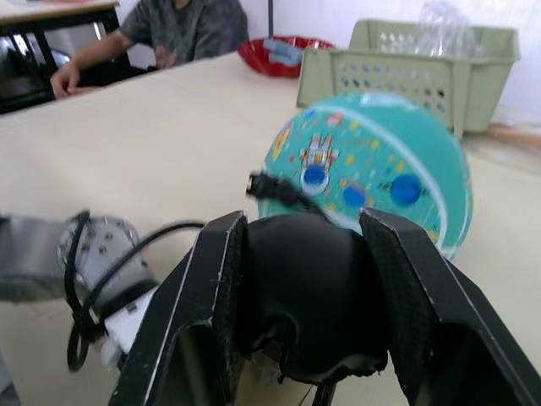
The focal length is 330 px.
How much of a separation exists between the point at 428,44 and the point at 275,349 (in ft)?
1.992

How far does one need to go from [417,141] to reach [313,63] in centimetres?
38.7

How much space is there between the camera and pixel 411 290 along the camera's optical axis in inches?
2.47

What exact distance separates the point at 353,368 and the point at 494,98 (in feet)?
1.690

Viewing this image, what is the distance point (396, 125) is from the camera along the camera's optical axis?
223 mm

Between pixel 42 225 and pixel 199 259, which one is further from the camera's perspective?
pixel 42 225

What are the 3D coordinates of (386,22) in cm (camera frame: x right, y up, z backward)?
(24.4, 36.9, -67.8)

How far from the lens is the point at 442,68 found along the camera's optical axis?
46.4 cm

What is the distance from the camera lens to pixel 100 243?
10.08 inches

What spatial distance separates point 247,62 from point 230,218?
2.495 ft

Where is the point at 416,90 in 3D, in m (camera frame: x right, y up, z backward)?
(0.223, 0.166, -0.497)

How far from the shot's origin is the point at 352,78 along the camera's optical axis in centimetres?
53.2

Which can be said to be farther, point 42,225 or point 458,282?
point 42,225

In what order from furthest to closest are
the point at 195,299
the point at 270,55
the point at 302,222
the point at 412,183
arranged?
1. the point at 270,55
2. the point at 412,183
3. the point at 302,222
4. the point at 195,299

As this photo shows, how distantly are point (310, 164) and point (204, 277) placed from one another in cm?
17.6

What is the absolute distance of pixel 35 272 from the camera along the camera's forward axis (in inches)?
9.63

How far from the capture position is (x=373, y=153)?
0.215 meters

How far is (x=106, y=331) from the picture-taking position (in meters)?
0.219

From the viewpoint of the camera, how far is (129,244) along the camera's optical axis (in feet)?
0.871

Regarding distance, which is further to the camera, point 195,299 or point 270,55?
point 270,55

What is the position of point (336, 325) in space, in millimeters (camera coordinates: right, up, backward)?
(14, -26, -69)

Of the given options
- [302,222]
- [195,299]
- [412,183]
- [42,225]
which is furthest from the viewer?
[42,225]

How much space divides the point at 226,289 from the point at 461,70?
1.664ft
